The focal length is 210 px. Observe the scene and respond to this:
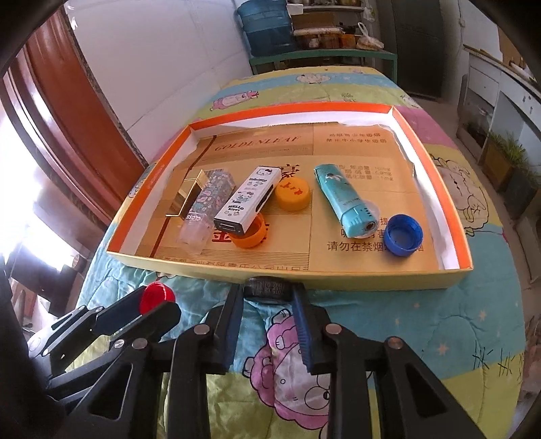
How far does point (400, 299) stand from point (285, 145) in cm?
19.5

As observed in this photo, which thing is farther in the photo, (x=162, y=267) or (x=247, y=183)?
(x=247, y=183)

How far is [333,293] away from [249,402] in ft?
0.300

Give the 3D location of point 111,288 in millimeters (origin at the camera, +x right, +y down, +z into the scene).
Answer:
(-172, 57, 174)

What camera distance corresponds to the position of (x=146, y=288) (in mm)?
132

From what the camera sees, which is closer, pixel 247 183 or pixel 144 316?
pixel 144 316

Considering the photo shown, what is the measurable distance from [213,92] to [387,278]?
26.29 inches

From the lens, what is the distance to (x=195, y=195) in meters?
0.196

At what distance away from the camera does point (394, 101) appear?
27.0 centimetres

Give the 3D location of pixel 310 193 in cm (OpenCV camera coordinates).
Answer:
(3.5, -3.6, 17.2)

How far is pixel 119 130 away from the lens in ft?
0.789

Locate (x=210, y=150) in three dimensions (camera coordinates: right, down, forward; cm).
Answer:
(-8.1, -11.7, 26.1)

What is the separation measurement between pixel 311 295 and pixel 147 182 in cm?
21.5

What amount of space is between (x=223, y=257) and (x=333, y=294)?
0.089m

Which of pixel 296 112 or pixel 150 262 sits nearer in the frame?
pixel 150 262

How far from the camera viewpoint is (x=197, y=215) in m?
0.167

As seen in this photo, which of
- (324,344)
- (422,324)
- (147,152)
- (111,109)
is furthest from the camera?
(147,152)

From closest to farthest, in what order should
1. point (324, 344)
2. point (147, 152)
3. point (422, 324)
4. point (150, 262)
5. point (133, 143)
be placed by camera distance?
point (324, 344)
point (422, 324)
point (150, 262)
point (133, 143)
point (147, 152)

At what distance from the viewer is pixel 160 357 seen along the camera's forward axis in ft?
0.209

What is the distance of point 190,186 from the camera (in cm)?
19.3

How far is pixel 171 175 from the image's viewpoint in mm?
243

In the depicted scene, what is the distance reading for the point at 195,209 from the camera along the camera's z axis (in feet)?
0.558

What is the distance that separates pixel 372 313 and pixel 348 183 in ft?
0.323
